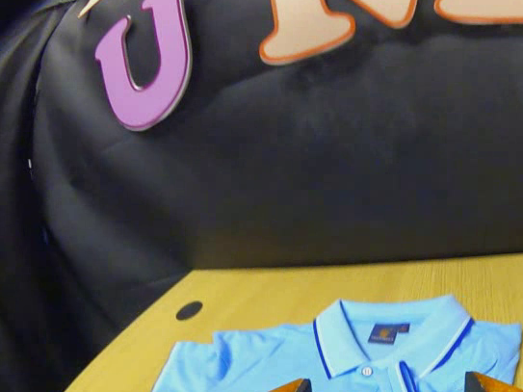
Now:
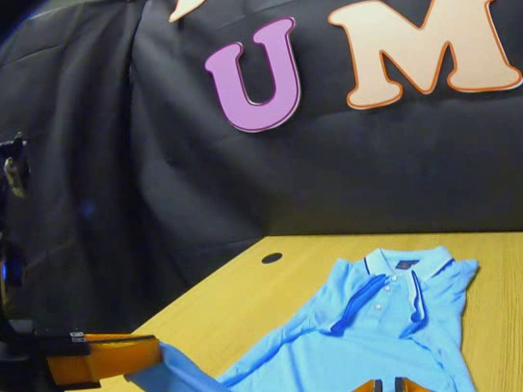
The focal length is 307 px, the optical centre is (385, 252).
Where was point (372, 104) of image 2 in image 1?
[303, 52]
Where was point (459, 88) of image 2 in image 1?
[456, 16]
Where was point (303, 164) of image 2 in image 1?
[213, 165]
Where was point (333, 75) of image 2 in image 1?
[241, 24]
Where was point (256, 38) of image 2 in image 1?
[145, 3]
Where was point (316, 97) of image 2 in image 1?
[215, 60]
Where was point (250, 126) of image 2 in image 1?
[139, 121]
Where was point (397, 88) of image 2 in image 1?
[346, 22]
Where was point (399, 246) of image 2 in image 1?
[374, 292]
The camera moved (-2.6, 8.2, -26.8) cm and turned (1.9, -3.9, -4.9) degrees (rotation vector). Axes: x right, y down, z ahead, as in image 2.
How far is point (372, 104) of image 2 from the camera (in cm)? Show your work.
Same point in image 1: (303, 52)
Lens distortion: too large to triangulate
Estimated depth ≈ 56.9 cm
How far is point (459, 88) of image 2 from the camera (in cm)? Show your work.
Same point in image 1: (456, 16)
Lens distortion: too large to triangulate
Estimated depth ≈ 50.7 cm
